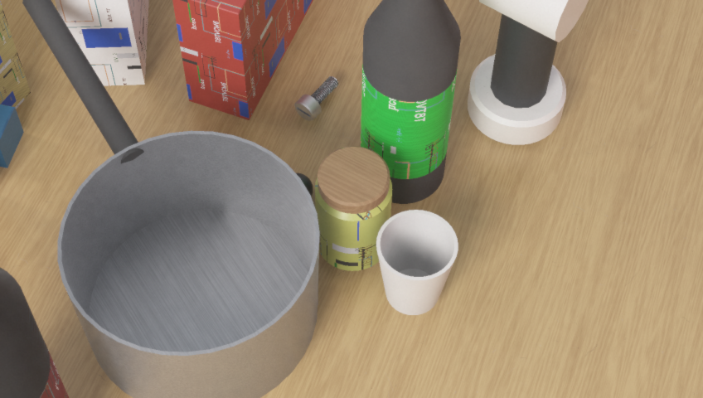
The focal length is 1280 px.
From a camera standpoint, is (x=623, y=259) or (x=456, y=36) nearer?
(x=456, y=36)

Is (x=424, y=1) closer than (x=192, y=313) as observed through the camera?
Yes

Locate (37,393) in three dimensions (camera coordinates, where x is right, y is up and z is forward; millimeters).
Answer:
(-211, -130, 862)

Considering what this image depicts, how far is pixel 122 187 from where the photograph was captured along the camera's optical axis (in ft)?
3.463

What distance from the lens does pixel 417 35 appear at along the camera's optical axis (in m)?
0.962

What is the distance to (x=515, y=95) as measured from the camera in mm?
1137

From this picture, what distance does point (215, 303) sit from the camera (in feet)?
3.534

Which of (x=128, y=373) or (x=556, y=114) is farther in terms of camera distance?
(x=556, y=114)

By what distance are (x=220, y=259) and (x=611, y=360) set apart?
1.112 feet

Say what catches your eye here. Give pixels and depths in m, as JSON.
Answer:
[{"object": "cup", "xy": [415, 255], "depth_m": 1.083}, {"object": "bolt", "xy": [312, 102], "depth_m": 1.169}]

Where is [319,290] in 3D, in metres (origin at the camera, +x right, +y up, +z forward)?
(-0.027, -0.078, 1.089)

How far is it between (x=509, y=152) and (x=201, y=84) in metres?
0.287

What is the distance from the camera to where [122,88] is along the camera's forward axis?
120.3 centimetres

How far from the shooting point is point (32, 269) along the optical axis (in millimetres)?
1098

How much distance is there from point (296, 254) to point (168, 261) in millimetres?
109

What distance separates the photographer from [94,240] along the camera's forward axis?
106.1 centimetres

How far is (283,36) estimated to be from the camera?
1202 mm

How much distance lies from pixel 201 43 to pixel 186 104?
97 millimetres
